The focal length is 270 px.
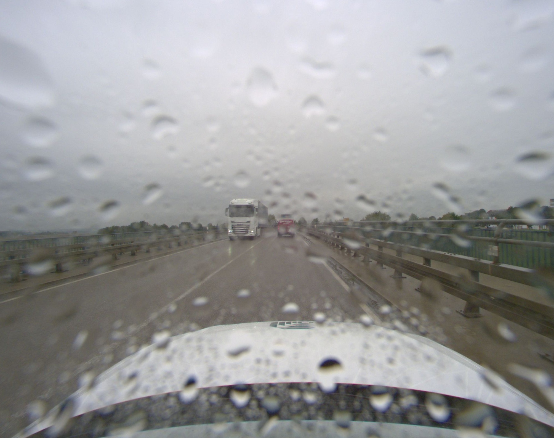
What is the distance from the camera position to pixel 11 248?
8.10 meters

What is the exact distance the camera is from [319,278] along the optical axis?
6953 millimetres

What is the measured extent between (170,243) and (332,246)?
31.9 ft

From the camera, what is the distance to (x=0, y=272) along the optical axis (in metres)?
6.66

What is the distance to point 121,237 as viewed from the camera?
13.3m

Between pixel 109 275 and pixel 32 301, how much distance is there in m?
2.61

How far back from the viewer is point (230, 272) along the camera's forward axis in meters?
8.07

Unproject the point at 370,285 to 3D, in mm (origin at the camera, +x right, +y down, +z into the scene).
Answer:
(2124, 1474, 5957)

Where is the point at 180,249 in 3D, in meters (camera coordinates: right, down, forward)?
(-5.59, 1.76, 15.82)

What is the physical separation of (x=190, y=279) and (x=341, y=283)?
3898 millimetres

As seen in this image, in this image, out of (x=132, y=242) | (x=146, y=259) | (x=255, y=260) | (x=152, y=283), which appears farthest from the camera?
(x=132, y=242)

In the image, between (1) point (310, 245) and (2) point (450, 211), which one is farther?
(2) point (450, 211)

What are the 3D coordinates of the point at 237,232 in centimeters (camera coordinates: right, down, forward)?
(-352, 119, 2484)

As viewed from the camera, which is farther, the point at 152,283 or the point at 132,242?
the point at 132,242

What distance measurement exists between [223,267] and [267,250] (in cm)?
507

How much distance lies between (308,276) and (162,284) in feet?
12.0

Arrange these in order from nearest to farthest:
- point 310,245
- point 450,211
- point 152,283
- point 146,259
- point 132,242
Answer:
point 152,283, point 146,259, point 132,242, point 310,245, point 450,211

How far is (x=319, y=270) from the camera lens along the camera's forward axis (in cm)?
791

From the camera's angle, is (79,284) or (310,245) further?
(310,245)

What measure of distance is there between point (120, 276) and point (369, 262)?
757 centimetres

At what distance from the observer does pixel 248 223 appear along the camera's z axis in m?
24.8

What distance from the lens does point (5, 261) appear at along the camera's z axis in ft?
22.2

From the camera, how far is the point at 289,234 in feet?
92.0
